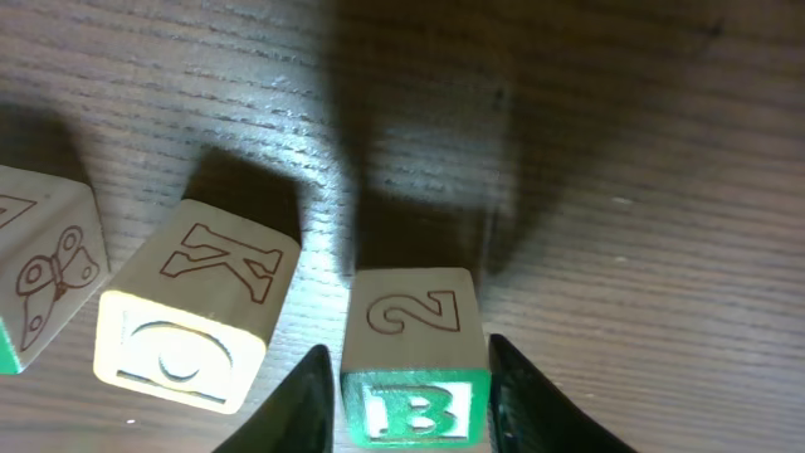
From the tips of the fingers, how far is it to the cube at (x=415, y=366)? 1.6 cm
